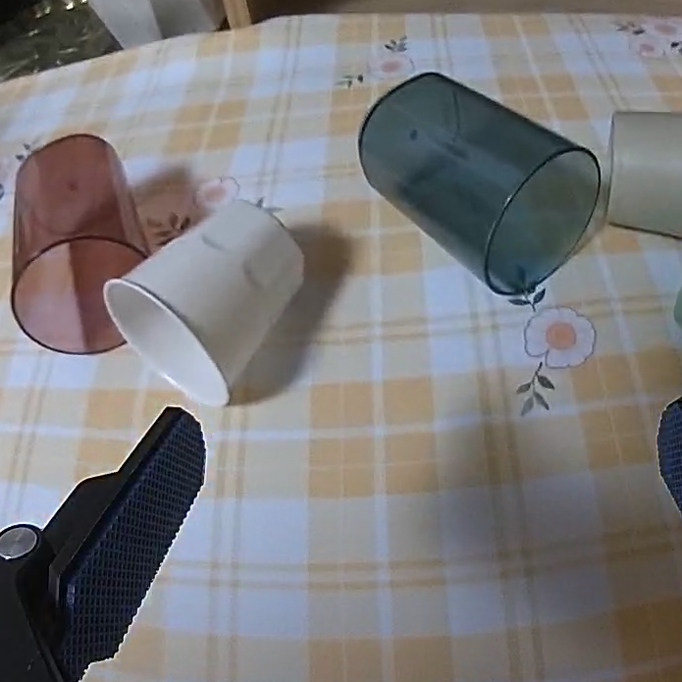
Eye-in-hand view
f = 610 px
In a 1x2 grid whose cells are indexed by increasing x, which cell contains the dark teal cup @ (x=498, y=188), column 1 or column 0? Column 1.
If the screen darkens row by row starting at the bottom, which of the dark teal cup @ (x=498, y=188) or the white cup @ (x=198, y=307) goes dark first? The white cup.
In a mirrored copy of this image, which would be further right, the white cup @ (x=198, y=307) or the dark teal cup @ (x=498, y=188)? The white cup.
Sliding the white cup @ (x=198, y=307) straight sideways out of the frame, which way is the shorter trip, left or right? Left.
